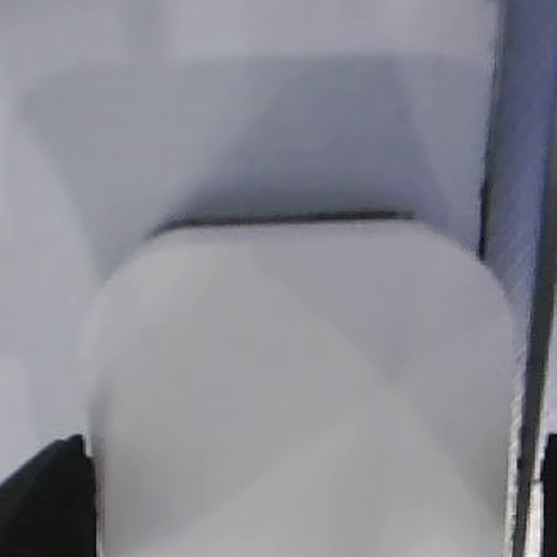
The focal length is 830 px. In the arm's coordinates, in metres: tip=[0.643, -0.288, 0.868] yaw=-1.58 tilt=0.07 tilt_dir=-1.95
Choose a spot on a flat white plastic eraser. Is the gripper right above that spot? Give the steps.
Flat white plastic eraser: at (304, 483)
Spot straight below the gripper: (313, 467)
Gap right in the picture ≈ -0.001 m
Gap up in the picture ≈ -0.003 m
Picture right, in the arm's axes = (cos(yaw), sin(yaw)) = (cos(-1.58), sin(-1.58)) = (-0.009, -1.000)
Picture up, in the arm's axes = (-sin(yaw), cos(yaw)) = (1.000, -0.009)
Move = gap right × picture right + gap up × picture up = -0.001 × (-0.009, -1.000) + (-0.003) × (1.000, -0.009) = (-0.003, 0.001) m
Goal = tip + move = (0.643, -0.288) + (-0.003, 0.001) = (0.640, -0.287) m
Length of the move = √((-0.003)² + 0.001²) = 0.003 m
Lined up (within 0.02 m)? 0.003 < 0.02, so yes
